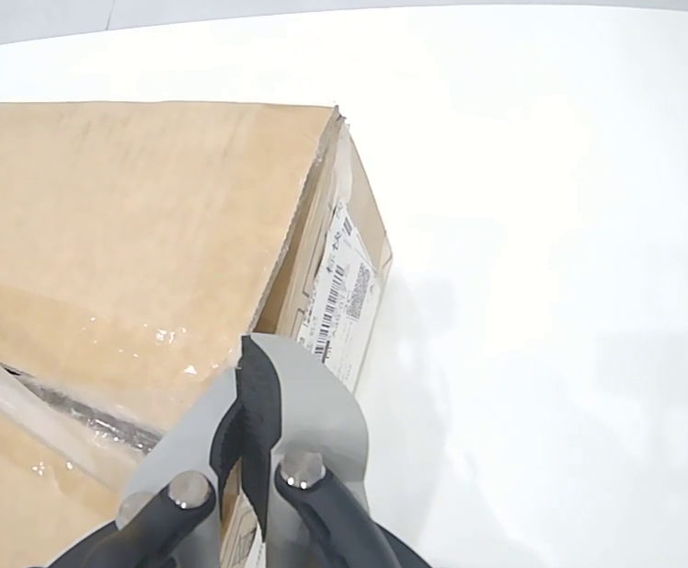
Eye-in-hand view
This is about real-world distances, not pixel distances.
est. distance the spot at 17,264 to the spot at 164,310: 8 cm
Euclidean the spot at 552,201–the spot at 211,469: 27 cm
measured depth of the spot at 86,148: 18 cm
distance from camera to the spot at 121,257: 15 cm
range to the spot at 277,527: 8 cm
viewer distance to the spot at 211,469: 8 cm
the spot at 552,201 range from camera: 29 cm
